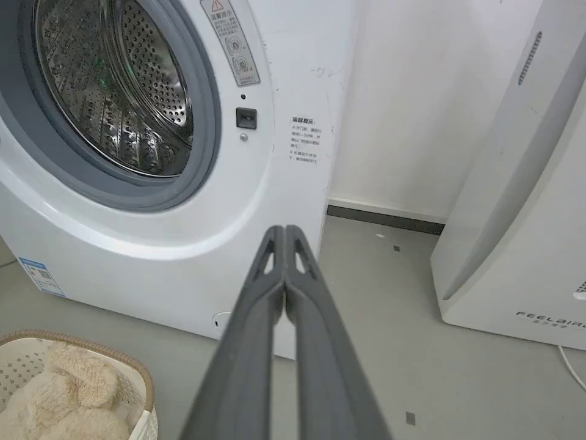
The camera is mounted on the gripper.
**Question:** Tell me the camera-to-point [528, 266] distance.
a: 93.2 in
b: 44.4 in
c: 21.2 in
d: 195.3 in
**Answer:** c

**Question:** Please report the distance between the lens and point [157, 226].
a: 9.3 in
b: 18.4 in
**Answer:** b

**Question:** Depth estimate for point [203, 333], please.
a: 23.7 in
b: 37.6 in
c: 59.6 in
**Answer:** a

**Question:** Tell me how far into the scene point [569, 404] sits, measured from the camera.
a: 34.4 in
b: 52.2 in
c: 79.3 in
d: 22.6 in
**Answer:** d

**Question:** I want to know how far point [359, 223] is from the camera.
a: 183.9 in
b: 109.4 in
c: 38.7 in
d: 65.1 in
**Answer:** c

